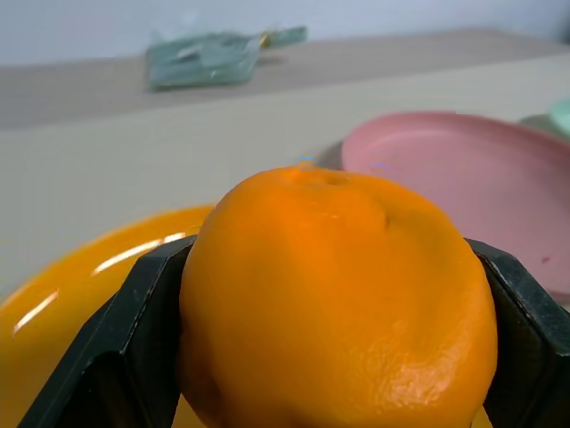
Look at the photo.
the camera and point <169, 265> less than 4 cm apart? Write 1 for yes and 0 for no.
0
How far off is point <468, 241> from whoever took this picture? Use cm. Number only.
7.9
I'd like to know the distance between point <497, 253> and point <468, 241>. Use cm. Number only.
0.6
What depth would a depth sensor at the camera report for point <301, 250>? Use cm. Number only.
6.2
